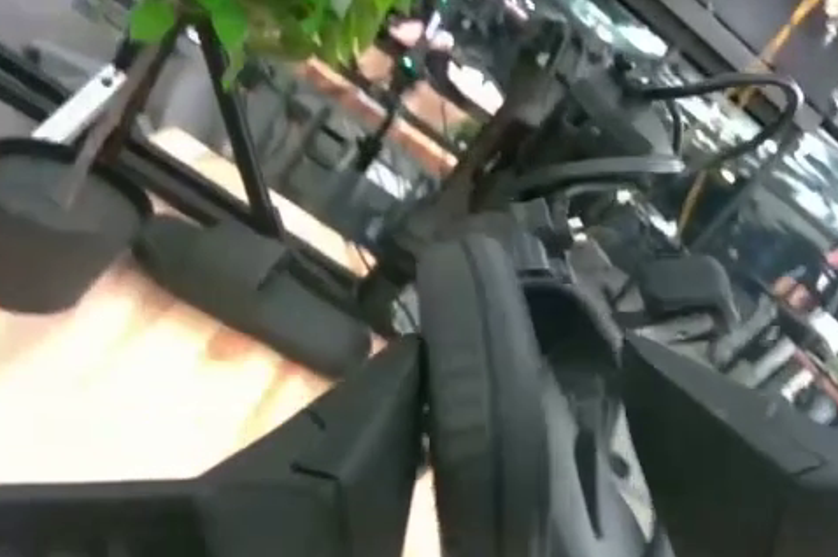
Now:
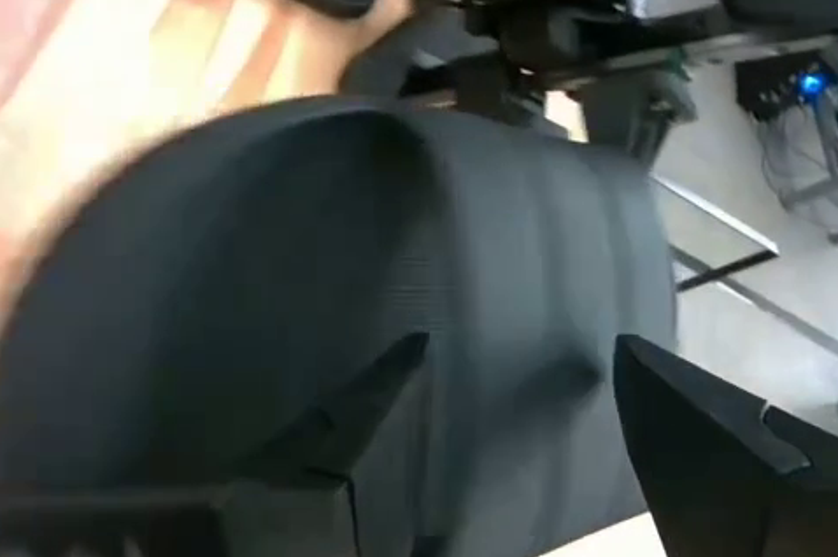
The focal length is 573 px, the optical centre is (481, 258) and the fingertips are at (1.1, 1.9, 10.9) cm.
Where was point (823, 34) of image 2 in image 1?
[705, 315]
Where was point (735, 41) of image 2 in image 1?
[651, 330]
